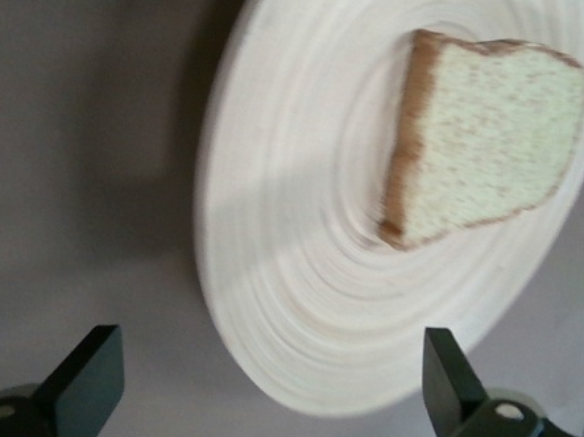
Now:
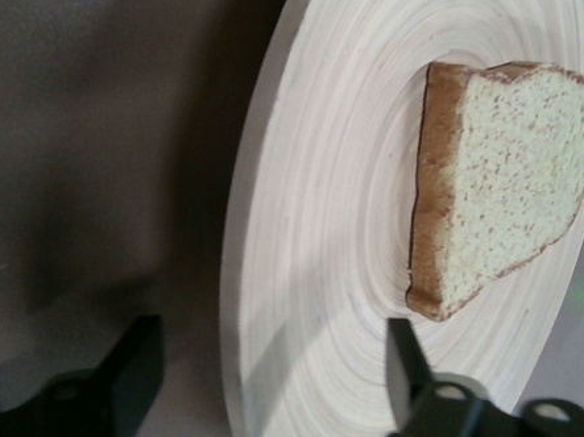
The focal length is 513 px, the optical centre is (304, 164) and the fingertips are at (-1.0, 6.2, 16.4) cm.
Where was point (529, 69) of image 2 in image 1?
[513, 45]
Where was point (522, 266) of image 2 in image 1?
[494, 223]
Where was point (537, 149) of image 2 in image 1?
[517, 119]
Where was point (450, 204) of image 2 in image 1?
[418, 151]
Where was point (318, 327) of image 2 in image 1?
[287, 228]
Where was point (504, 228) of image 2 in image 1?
[475, 184]
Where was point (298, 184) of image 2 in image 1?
[273, 107]
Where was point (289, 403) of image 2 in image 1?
[254, 283]
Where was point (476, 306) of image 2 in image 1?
[447, 251]
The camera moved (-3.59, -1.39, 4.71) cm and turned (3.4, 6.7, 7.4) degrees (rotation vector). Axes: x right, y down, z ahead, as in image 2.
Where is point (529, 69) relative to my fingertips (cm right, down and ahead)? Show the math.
In image 1: (513, 45)
Lens distortion: small
Without the rotation = (513, 45) rotated by (-3.4, -6.7, -7.4) degrees = (430, 60)
Shift in x = 430 - 529 = -99 px
Pixels from centre = 430 - 304 = 126 px
Depth = (focal length * move right - pixels from centre * move ahead) / shift = (513 * (-3.59) - 126 * 4.71) / (-99) = (-1841.67 - 593.46) / (-99) = -2435.13 / (-99) = 24.6 cm
Right of the camera = (x - centre x) * depth / focal length = (529 - 304) * 24.6 / 513 = 10.8 cm
Down from the camera = (y - centre y) * depth / focal length = (69 - 164) * 24.6 / 513 = -4.6 cm
Offset = (right, down, depth) - fingertips = (10.8, -4.6, 24.6) - (-1.0, 6.2, 16.4) = (11.8, -10.8, 8.2) cm
Between the fingers? no
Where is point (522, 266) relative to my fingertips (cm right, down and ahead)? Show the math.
In image 1: (494, 223)
Lens distortion: small
Without the rotation = (494, 223) rotated by (-3.4, -6.7, -7.4) degrees = (437, 231)
Shift in x = 437 - 522 = -85 px
Pixels from centre = 437 - 304 = 133 px
Depth = (focal length * move right - pixels from centre * move ahead) / shift = (513 * (-3.59) - 133 * 4.71) / (-85) = (-1841.67 - 626.43) / (-85) = -2468.1 / (-85) = 29.0 cm
Right of the camera = (x - centre x) * depth / focal length = (522 - 304) * 29.0 / 513 = 12.3 cm
Down from the camera = (y - centre y) * depth / focal length = (266 - 164) * 29.0 / 513 = 5.8 cm
Offset = (right, down, depth) - fingertips = (12.3, 5.8, 29.0) - (-1.0, 6.2, 16.4) = (13.3, -0.4, 12.6) cm
Between the fingers? no
